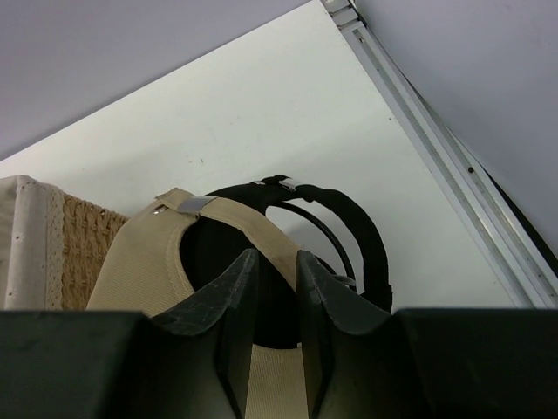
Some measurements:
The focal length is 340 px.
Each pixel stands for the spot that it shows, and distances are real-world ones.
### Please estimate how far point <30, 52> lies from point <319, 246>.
0.439 metres

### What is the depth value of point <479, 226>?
0.394 metres

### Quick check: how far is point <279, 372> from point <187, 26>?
0.481 metres

